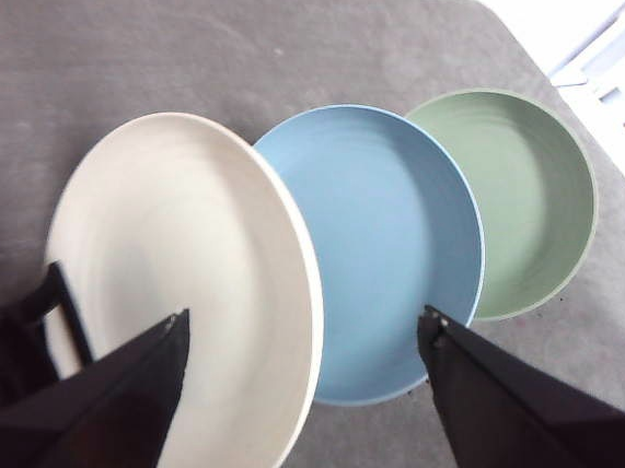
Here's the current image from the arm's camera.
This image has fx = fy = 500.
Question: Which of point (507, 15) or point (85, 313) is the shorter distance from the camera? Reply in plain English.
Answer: That would be point (85, 313).

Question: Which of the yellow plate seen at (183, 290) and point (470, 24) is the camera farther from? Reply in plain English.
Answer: Point (470, 24) sits farther back.

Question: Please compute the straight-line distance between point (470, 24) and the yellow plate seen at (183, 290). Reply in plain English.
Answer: Just about 0.805 m.

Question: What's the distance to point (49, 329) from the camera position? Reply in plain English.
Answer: Depth: 0.315 m.

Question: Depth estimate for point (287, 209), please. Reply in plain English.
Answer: About 0.225 m from the camera.

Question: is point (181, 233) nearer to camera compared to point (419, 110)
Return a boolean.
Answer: True

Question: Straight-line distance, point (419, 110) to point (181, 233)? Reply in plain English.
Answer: About 0.261 m, straight-line.

